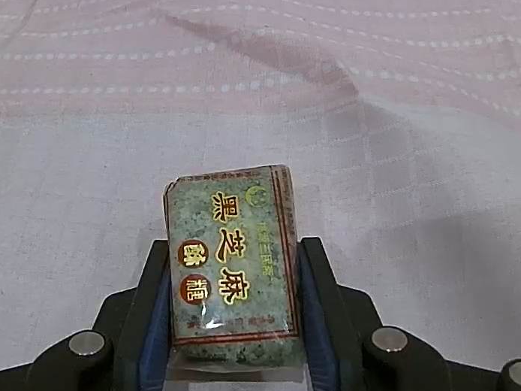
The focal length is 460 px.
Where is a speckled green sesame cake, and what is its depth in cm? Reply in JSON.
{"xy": [231, 264], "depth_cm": 10.3}
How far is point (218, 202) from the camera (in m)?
0.111
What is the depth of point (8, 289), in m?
0.121
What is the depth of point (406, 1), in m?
0.202
